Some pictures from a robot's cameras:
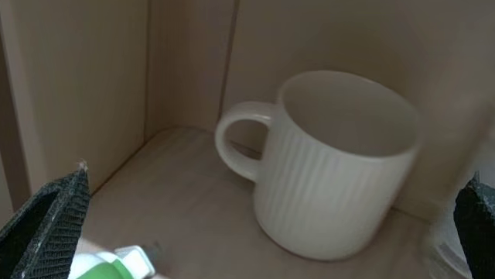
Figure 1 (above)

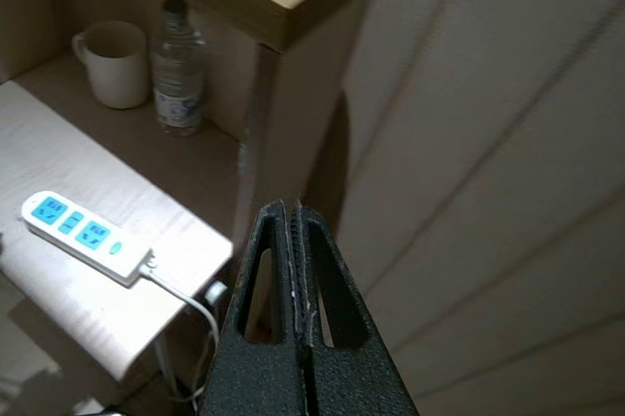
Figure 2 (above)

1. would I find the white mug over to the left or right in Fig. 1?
Right.
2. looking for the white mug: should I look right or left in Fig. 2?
Left.
